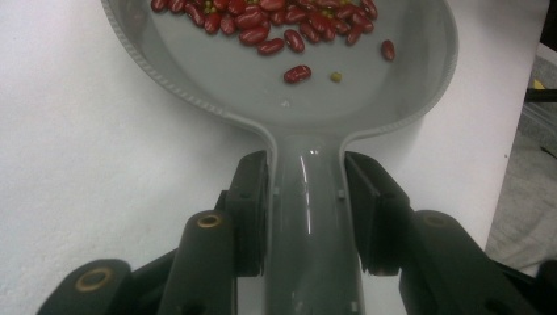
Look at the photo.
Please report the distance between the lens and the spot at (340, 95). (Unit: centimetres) I'd estimate 15 centimetres.
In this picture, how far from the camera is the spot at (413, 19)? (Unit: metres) It's roughly 0.18 metres from the lens.
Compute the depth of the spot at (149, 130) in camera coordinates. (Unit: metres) Its depth is about 0.13 metres.
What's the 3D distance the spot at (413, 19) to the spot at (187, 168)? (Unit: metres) 0.16 metres
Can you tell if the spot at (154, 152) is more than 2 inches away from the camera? yes
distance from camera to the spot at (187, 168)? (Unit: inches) The depth is 5 inches.
